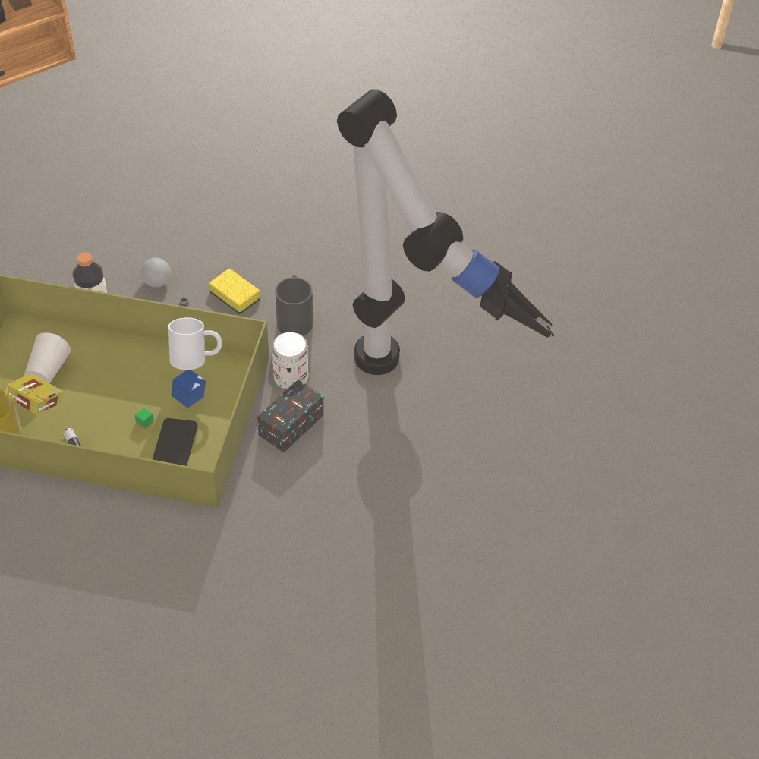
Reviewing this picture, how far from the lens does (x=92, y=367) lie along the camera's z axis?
283.9 centimetres

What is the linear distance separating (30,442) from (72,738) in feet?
1.935

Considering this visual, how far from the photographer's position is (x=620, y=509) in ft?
8.678

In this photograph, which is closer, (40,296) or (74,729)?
(74,729)

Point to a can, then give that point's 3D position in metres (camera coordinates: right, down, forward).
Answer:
(290, 359), at (-0.185, -0.042, 2.734)

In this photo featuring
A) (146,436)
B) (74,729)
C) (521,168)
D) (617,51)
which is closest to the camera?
(74,729)

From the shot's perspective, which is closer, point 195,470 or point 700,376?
point 195,470

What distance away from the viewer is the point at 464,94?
3.455 m

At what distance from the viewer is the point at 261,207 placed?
3168 millimetres

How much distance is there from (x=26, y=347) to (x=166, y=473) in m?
0.530

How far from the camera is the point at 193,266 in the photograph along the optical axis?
303.9 centimetres

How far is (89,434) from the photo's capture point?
2.726 m

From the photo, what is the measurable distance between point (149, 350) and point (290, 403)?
37.5 cm

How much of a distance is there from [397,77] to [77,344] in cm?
118.3

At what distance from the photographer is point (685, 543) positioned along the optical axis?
2.599m

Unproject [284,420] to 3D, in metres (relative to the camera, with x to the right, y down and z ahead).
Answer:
(-0.193, 0.084, 2.682)

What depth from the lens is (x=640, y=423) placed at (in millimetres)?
2783

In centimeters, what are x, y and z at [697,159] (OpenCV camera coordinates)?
(79.8, -55.2, 331.5)

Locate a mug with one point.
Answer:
(294,306)
